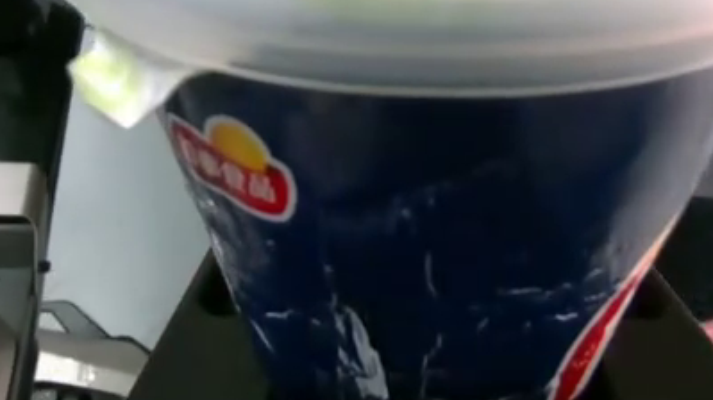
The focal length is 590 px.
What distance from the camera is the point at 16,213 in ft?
1.39

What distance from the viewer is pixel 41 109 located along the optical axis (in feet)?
1.57

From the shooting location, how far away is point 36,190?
0.44 meters

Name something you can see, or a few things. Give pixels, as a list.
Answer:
- can (452,252)

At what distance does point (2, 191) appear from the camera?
16.87 inches

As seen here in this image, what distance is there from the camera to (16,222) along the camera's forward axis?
1.398ft
